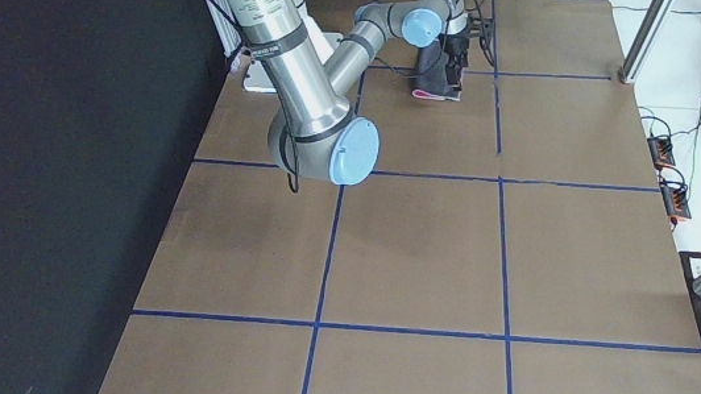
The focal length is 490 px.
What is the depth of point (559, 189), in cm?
122.9
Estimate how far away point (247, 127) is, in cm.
134.9
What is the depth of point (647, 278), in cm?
108.8
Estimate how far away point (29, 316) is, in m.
0.863
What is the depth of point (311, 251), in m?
1.129
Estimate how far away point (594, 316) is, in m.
1.038
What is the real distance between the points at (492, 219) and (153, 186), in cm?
87.6
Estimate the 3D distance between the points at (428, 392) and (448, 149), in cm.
61.7
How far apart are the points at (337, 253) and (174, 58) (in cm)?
70.2
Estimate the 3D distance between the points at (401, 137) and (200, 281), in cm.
61.1
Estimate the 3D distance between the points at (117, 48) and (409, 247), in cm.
76.2
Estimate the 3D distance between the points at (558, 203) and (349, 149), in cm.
63.0
